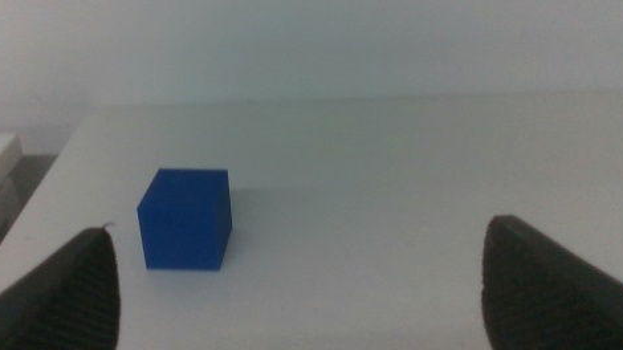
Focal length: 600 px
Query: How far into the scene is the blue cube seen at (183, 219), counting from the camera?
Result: 0.387 m.
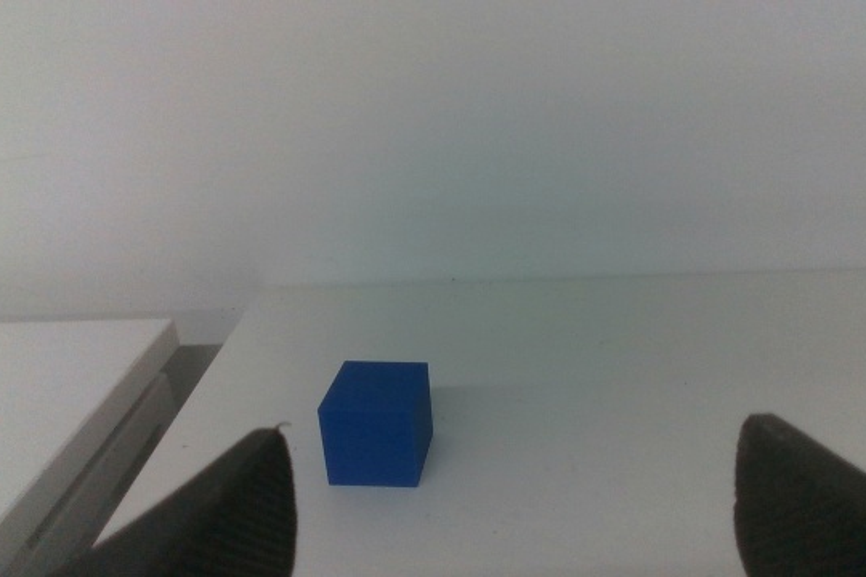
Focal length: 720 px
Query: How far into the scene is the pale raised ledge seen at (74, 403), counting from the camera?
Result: 0.491 m.
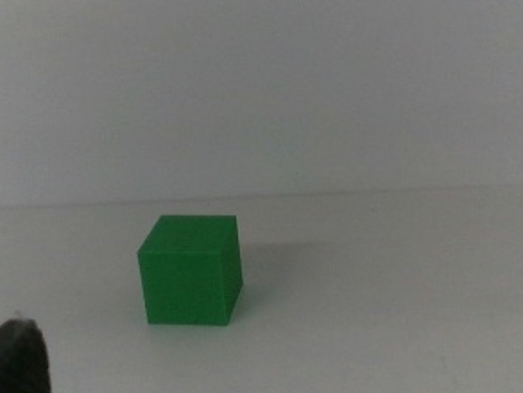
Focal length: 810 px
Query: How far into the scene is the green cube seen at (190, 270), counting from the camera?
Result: 0.479 m.
